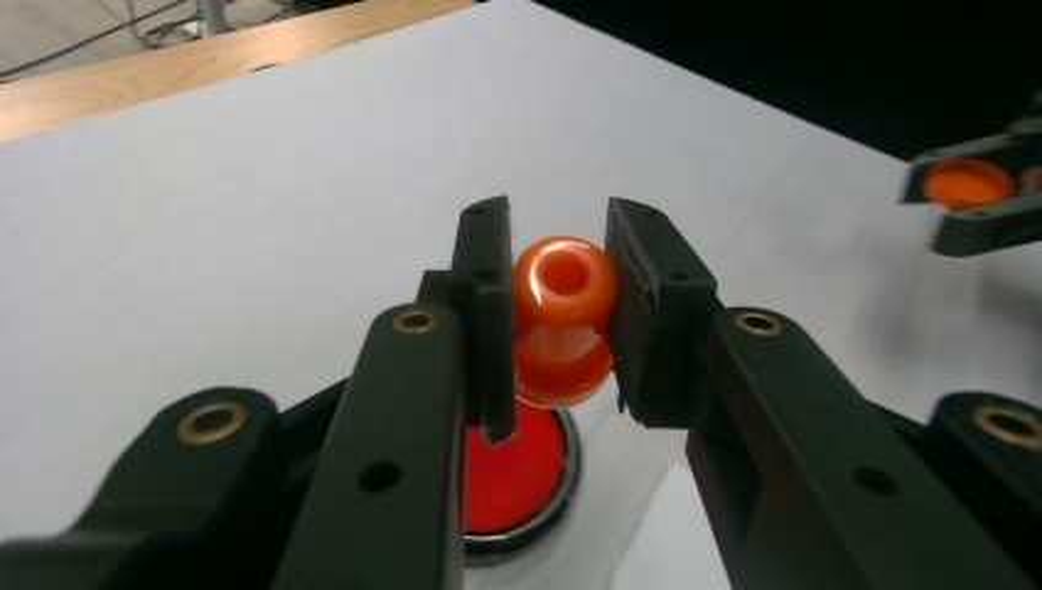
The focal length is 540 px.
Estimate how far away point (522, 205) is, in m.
0.283
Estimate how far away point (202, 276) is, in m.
0.215
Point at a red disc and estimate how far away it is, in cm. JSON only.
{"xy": [514, 470], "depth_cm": 16.9}
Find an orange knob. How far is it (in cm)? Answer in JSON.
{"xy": [566, 283], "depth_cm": 10.1}
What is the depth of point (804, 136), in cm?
39.6
